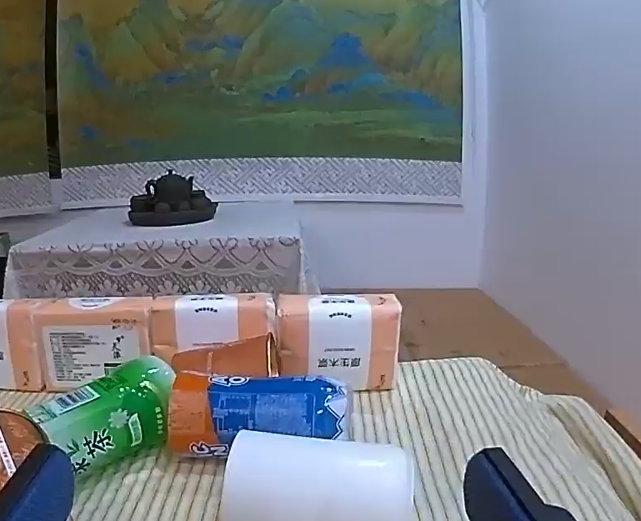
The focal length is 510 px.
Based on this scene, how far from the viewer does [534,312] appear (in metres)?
1.49

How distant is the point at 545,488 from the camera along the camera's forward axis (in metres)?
0.32

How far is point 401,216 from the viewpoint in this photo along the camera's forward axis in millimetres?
1858

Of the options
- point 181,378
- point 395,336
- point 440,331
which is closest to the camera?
point 181,378

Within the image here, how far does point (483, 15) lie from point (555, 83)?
1.881 feet

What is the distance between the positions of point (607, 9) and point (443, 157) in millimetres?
895

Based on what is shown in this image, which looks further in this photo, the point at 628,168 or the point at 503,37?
the point at 503,37

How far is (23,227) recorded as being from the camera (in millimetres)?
1719

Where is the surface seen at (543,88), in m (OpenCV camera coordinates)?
(0.666, -0.514, 1.367)

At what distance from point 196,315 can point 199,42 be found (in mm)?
1491

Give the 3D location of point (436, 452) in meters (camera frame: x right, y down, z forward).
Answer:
(0.092, 0.146, 0.373)

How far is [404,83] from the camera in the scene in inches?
68.78

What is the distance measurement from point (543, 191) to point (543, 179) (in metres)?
0.03

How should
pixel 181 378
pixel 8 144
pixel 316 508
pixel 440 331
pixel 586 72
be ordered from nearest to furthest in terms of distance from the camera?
pixel 316 508 < pixel 181 378 < pixel 586 72 < pixel 440 331 < pixel 8 144

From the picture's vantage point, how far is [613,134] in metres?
1.05

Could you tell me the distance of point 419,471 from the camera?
0.35 metres

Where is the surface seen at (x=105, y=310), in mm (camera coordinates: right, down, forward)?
(-193, 43, 434)

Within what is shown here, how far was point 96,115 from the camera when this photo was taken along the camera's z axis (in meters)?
1.68

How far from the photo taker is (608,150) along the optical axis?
3.560 ft

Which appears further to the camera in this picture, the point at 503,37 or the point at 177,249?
the point at 503,37

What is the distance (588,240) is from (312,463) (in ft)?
3.88

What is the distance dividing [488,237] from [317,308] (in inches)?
60.05

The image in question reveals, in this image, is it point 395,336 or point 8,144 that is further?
point 8,144
